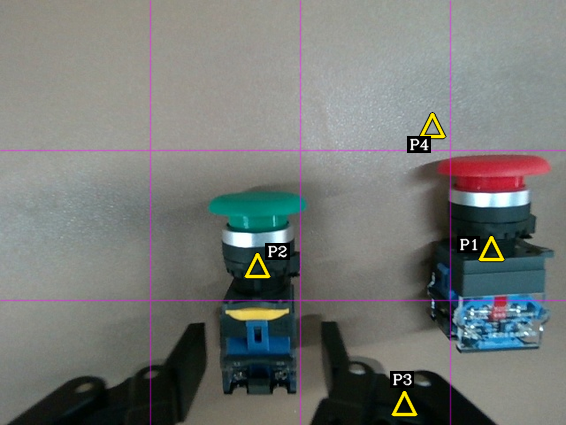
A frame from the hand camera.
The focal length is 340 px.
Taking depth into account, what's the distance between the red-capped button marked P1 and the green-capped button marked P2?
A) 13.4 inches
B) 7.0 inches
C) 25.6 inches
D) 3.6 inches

D

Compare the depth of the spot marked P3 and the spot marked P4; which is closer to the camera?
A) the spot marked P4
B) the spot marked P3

B

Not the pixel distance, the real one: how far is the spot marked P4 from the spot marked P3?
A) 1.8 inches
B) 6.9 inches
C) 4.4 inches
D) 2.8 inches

C

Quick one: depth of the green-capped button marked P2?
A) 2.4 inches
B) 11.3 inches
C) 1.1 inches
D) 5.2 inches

D

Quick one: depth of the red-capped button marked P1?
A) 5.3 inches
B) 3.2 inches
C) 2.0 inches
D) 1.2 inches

A

